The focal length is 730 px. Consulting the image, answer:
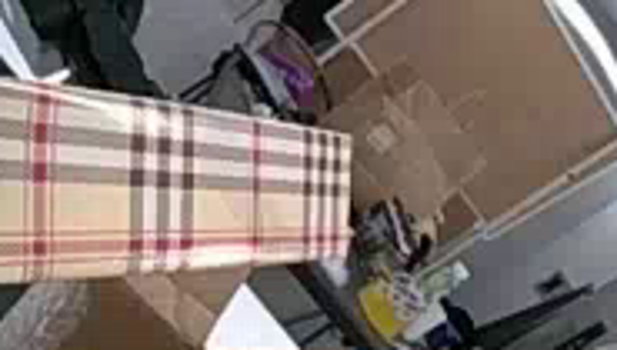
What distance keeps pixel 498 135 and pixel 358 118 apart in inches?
79.48

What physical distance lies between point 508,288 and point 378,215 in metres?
3.745

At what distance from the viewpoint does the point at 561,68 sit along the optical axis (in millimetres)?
3488

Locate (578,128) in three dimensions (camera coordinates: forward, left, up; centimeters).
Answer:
(360.5, -136.5, 23.6)

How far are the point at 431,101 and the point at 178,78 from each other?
1872mm

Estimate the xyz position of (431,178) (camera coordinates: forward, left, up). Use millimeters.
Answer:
(1839, -315, -9)

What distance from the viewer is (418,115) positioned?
176.1 centimetres

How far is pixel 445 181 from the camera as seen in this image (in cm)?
185.6

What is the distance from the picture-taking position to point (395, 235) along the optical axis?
165.1 cm

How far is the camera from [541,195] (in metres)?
3.728

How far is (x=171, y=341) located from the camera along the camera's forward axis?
351 mm

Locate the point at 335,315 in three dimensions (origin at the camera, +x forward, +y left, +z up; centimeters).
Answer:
(131.1, -4.9, -25.4)

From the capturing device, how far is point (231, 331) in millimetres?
680

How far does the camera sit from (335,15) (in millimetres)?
3355

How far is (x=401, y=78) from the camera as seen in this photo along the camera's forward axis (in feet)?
5.778
